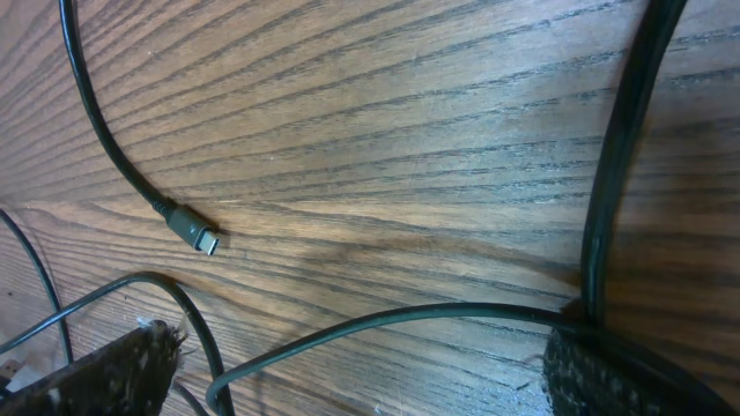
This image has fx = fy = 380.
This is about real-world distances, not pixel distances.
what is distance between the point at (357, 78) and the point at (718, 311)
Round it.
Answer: About 10 cm, straight-line.
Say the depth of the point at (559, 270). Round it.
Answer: Looks like 9 cm.
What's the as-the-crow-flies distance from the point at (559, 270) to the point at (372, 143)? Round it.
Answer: My estimate is 6 cm.
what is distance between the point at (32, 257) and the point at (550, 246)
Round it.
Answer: They're about 32 cm apart.
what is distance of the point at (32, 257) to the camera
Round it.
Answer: I'd say 26 cm.
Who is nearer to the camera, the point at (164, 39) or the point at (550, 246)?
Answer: The nearer one is the point at (550, 246).
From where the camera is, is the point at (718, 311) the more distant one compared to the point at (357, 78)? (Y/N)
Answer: N
